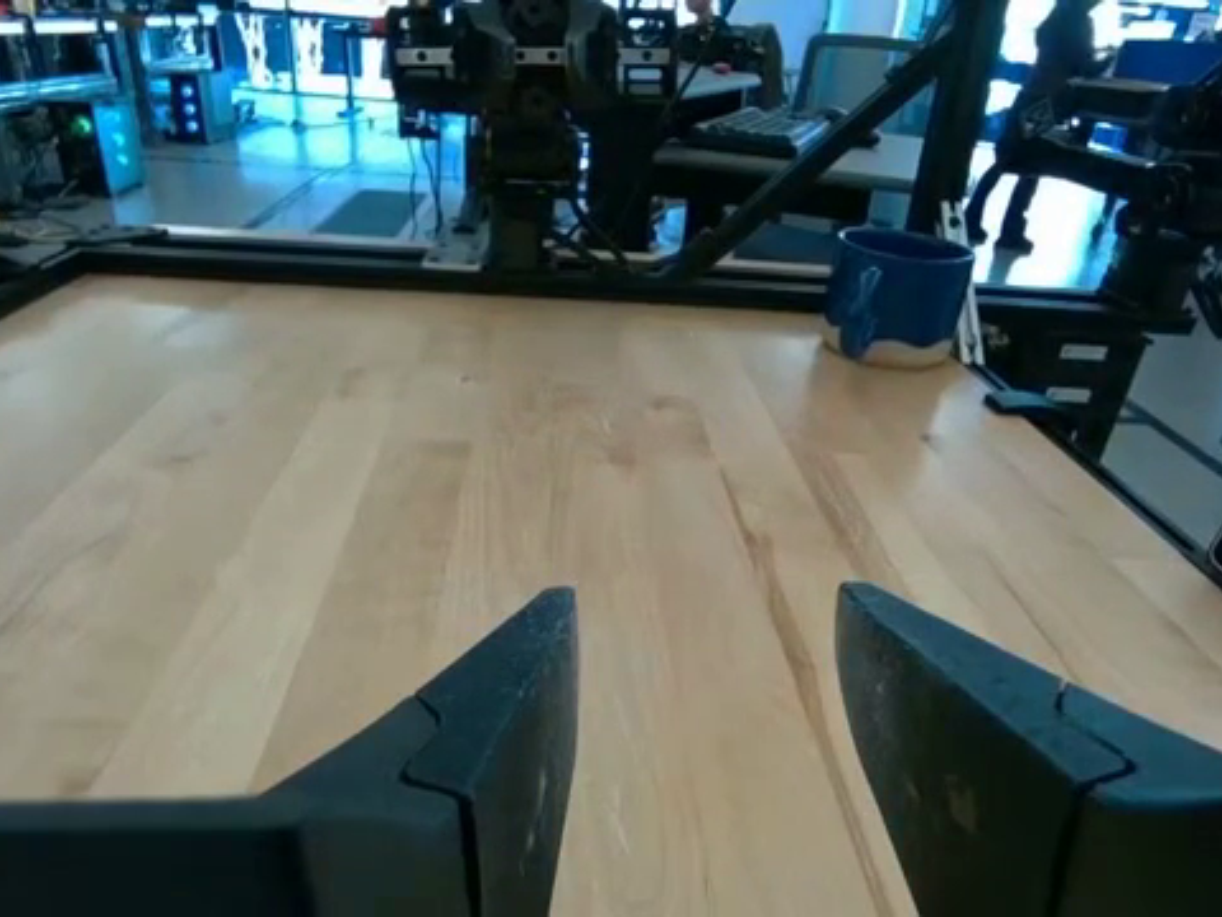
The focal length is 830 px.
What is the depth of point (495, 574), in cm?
35.7
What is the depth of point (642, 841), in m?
0.243
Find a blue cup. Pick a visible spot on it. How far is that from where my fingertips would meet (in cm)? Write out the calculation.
Where the fingertips would meet: at (702, 612), depth: about 11.0 cm
Blue cup: at (899, 284), depth: about 59.9 cm
Ahead = object depth - fingertip depth = 59.9 - 11.0 = 48.9 cm
Right of the fingertips: about 19.0 cm
Down from the fingertips: about -15.3 cm
Total distance = sqrt(ahead^2 + right^2 + down^2) = sqrt(48.9^2 + 19.0^2 + (-15.3)^2) = 54.6 cm
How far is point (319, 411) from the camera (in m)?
0.489
